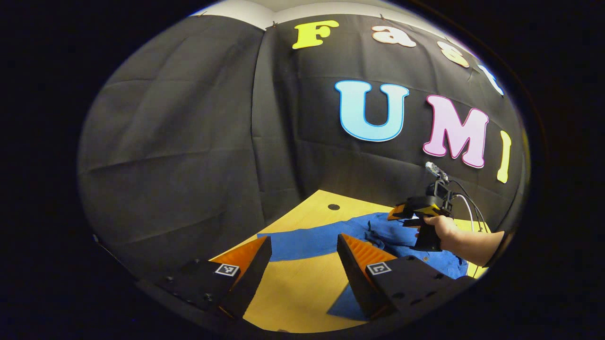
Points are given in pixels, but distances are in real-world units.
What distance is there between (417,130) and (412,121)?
0.151 ft

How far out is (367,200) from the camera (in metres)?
0.678

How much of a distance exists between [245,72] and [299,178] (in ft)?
2.455

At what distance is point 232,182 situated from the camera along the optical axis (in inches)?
26.00

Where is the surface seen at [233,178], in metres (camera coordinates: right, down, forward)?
(-0.315, 0.025, 0.663)

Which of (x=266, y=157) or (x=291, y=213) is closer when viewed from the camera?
(x=291, y=213)

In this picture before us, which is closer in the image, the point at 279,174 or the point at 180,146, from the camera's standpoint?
the point at 180,146

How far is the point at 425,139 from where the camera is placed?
43.1cm

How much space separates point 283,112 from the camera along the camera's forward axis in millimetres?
752

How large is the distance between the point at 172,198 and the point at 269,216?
56.1 cm

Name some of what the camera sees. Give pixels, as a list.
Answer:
- yellow table (302, 293)

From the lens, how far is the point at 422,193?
0.505 metres

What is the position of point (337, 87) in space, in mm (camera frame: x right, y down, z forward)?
(161, -431, 554)

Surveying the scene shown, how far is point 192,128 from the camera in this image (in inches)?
18.41

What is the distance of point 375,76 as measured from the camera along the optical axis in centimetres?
44.3

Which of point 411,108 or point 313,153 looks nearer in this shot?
point 411,108

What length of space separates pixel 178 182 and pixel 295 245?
0.516 m

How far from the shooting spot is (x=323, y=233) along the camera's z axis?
1.381 feet
